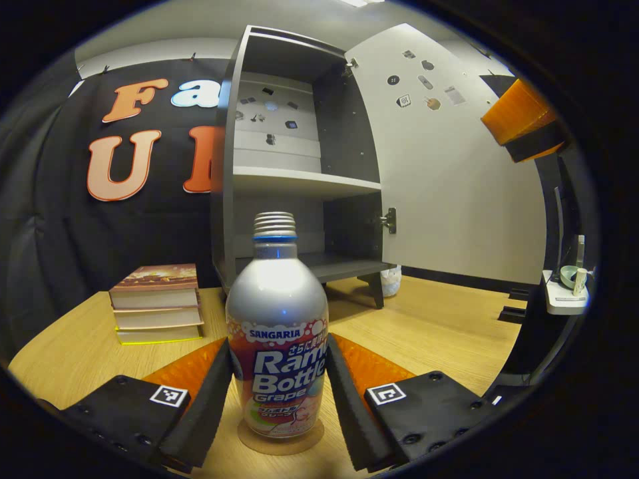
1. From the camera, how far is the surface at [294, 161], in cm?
approximately 64.9 centimeters
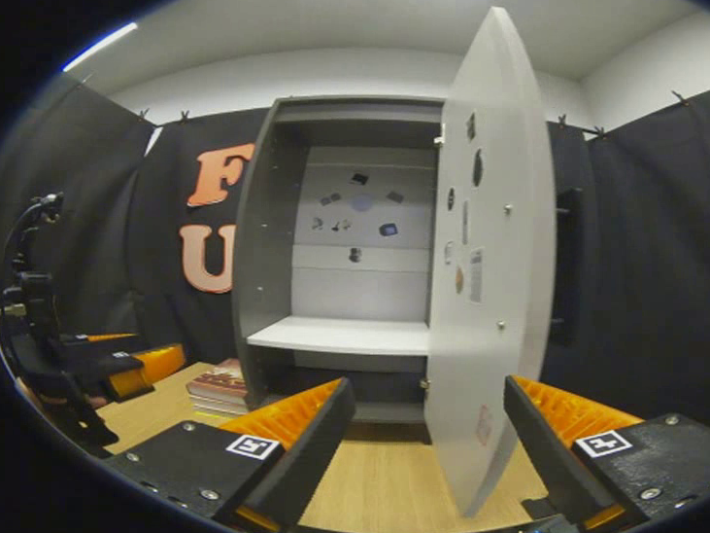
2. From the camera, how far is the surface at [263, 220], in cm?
approximately 64.3 centimeters
